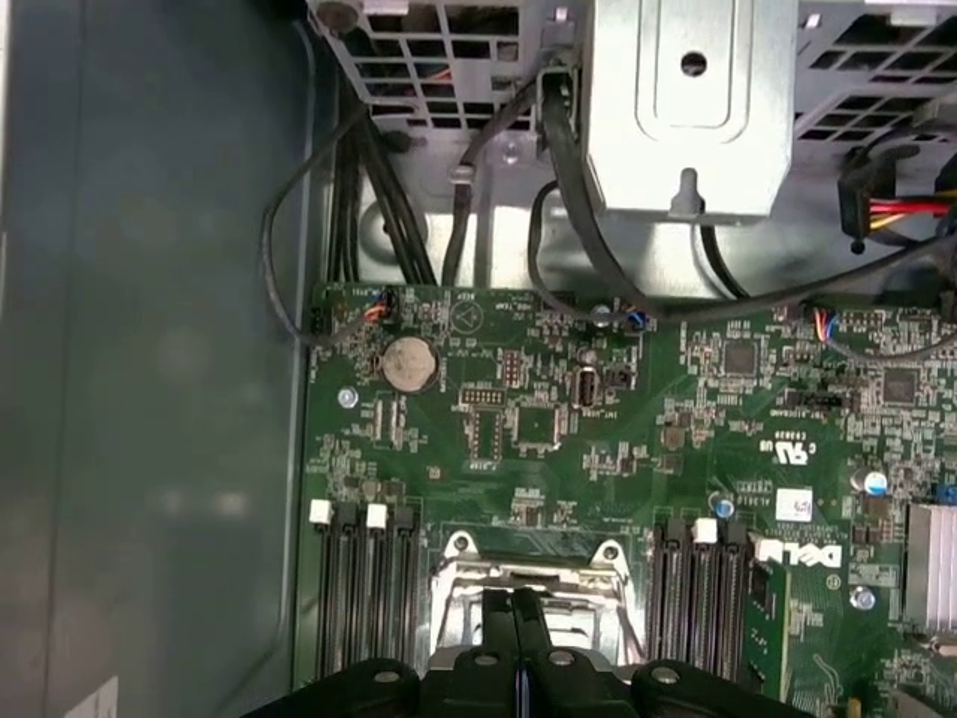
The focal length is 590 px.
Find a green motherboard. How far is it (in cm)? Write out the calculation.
Location: (494, 418)
Edges: (303, 482), (906, 517)
Span in the image = √((906 − 303)² + (517 − 482)²) = 604 px
True span ≈ 22.5 cm
Depth = focal length × true span / span in the image = 590 × 22.5 / 604 = 22.0 cm
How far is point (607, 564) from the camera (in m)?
0.22
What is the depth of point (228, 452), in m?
0.17
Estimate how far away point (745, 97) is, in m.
0.14
